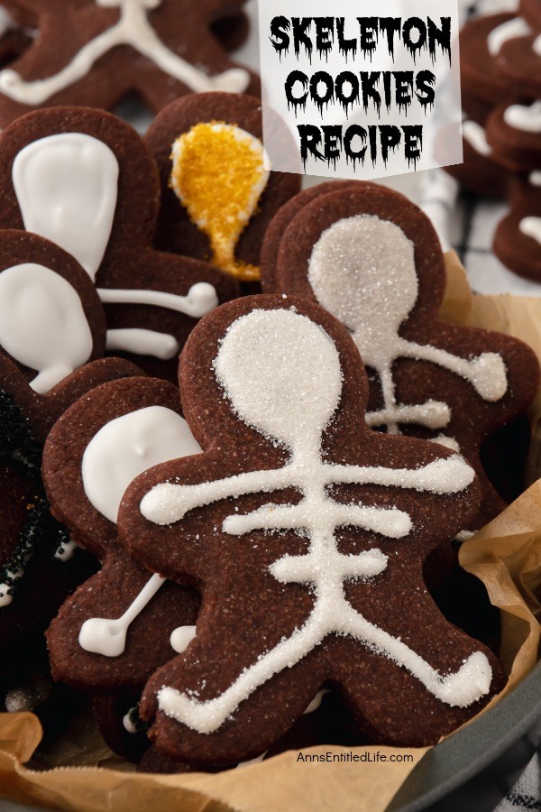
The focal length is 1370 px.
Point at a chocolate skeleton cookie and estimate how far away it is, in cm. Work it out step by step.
Location: (298, 544)
Edges: (255, 299), (371, 735)
Apparent span = sqrt((371 - 255)^2 + (735 - 299)^2) = 451 px
Actual span: about 9.2 cm
Distance from the camera = focal length * actual span / apparent span = 1370 * 9.2 / 451 = 27.9 cm
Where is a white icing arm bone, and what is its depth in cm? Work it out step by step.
Location: (169, 300)
Edges: (98, 295), (218, 301)
Apparent span = sqrt((218 - 98)^2 + (301 - 295)^2) = 120 px
Actual span: about 2.9 cm
Distance from the camera = focal length * actual span / apparent span = 1370 * 2.9 / 120 = 33.1 cm
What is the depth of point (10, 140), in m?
0.33
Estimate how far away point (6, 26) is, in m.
0.46
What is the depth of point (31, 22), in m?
0.46
